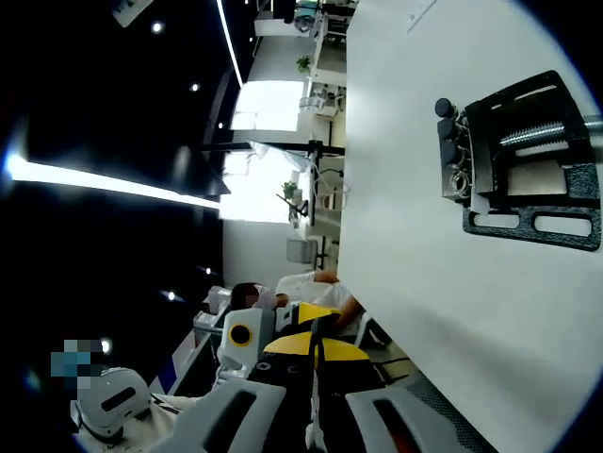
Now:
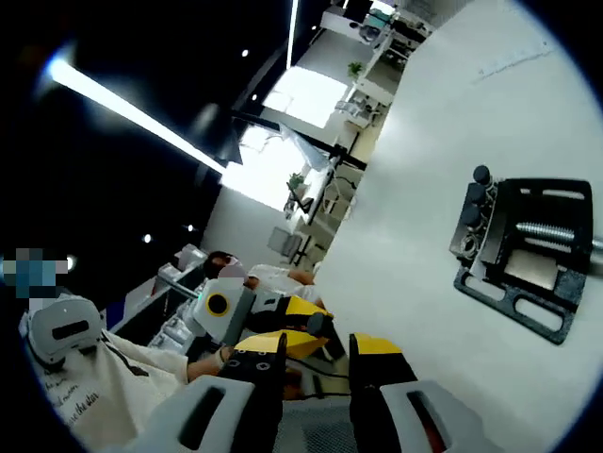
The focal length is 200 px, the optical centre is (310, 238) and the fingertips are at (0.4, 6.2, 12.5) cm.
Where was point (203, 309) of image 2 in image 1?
[229, 343]
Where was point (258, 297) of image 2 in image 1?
[278, 315]
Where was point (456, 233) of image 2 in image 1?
[443, 177]
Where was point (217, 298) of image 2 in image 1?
[238, 329]
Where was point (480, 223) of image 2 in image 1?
[461, 156]
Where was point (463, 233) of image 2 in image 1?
[448, 173]
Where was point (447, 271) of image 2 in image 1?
[452, 219]
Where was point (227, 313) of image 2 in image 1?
[252, 340]
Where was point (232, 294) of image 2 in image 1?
[251, 320]
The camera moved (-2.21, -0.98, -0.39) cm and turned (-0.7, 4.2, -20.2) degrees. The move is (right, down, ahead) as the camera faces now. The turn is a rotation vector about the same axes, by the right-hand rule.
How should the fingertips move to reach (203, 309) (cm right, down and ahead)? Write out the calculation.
Same point in image 1: (229, 343)
Lens distortion: too large to triangulate
Estimated depth: about 18.7 cm
Right of the camera: about -11.7 cm
Down from the camera: about 7.7 cm
From the fingertips = (right, down, depth) - fingertips = (-11.7, 7.7, 18.7) - (0.4, 6.2, 12.5) = (-12.1, 1.5, 6.2) cm
If I closed now, would that point be between the fingertips? no
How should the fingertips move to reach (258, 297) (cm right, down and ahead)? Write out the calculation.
Same point in image 1: (278, 315)
Lens distortion: small
Without the rotation = (278, 315) rotated by (0.7, -4.2, 20.2) degrees = (238, 295)
Shift in x = 238 - 258 = -20 px
Pixels from centre = 238 - 310 = -72 px
Depth = (focal length * move right - pixels from centre * move ahead) / shift = (200 * (-2.21) - (-72) * (-0.39)) / (-20) = (-442 - 28.08) / (-20) = -470.08 / (-20) = 23.5 cm
Right of the camera: about -6.4 cm
Down from the camera: about 7.3 cm
From the fingertips = (right, down, depth) - fingertips = (-6.4, 7.3, 23.5) - (0.4, 6.2, 12.5) = (-6.8, 1.1, 11.0) cm
If I closed now, would that point be between the fingertips? no
